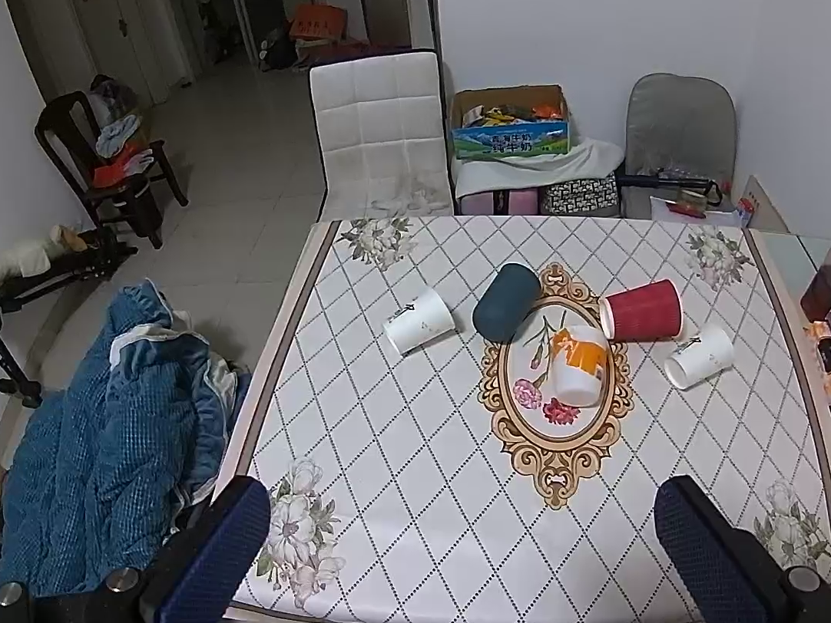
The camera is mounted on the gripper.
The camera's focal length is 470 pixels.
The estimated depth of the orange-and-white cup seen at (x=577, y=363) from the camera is 592 millimeters.
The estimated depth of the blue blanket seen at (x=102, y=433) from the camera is 872 millimeters.
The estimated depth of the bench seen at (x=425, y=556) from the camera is 518 millimeters.
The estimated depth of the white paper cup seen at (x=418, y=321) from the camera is 666 millimeters.
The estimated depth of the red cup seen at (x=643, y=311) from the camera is 637 millimeters.
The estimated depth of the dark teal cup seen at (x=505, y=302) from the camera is 677 millimeters.
